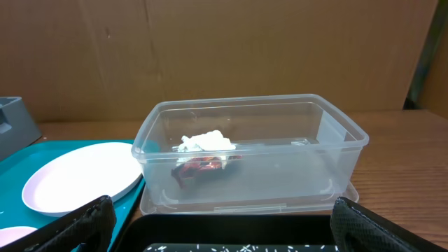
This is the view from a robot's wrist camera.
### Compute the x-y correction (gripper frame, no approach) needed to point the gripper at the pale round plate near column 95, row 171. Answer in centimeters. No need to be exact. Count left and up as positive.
[23, -18]

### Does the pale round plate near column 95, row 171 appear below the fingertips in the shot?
no

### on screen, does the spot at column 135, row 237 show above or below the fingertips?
below

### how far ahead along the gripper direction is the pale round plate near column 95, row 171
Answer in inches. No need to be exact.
10

